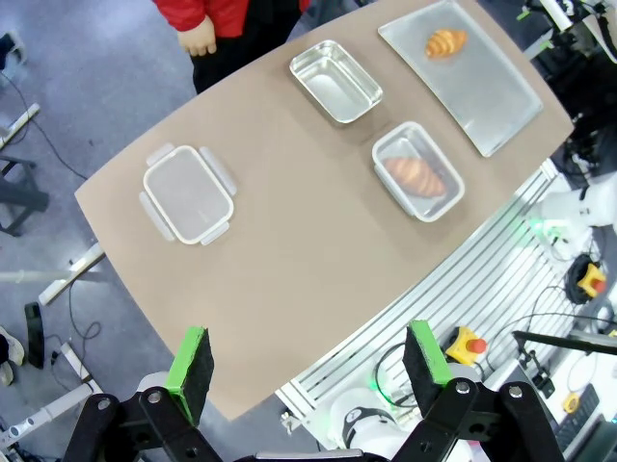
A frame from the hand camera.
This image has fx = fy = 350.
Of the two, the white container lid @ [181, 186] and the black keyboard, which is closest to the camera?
the white container lid

